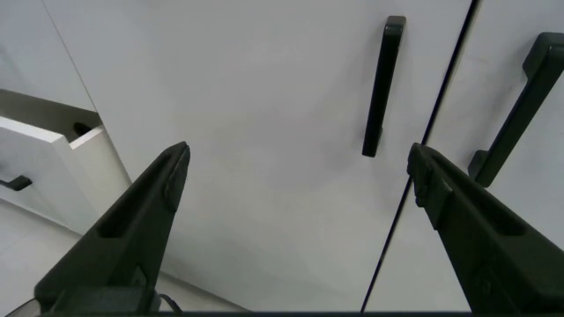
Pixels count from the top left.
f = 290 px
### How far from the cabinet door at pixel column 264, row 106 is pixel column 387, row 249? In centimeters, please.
21 cm

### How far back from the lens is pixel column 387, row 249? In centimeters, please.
33 cm

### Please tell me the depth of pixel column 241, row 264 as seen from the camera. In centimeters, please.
48 cm

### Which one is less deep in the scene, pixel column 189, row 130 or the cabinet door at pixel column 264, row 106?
the cabinet door at pixel column 264, row 106

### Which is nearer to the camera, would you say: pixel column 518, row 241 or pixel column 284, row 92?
pixel column 518, row 241

